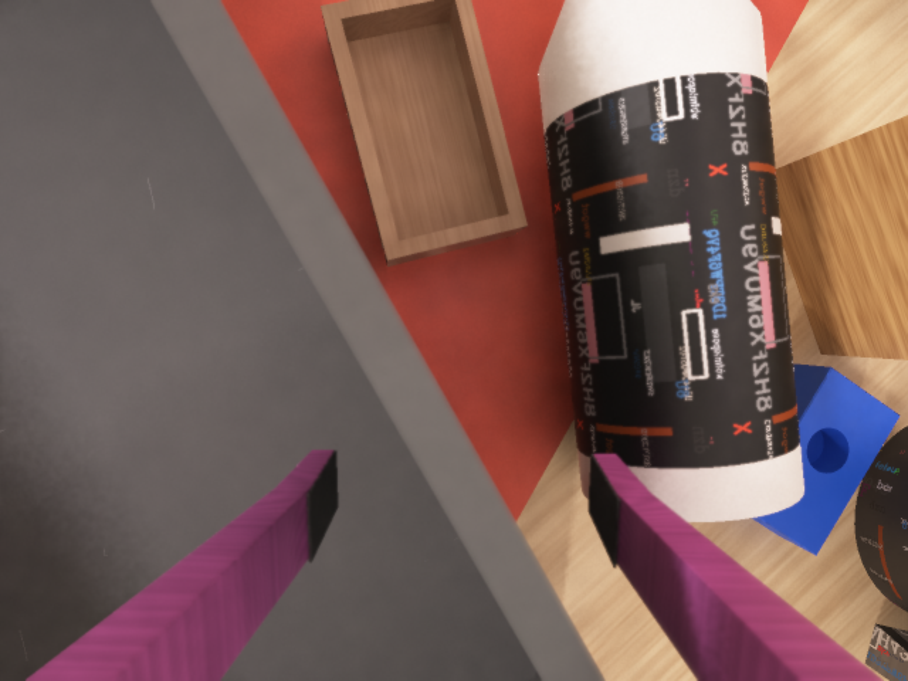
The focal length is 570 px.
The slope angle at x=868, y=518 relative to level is 88 degrees.
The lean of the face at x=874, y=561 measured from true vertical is 3 degrees.
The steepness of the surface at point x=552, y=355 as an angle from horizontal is 0 degrees.
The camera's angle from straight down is 7 degrees.
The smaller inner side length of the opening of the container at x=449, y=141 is 39mm.
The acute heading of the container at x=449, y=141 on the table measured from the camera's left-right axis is 75 degrees.
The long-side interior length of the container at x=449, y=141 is 74mm.
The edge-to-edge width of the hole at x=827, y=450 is 17mm.
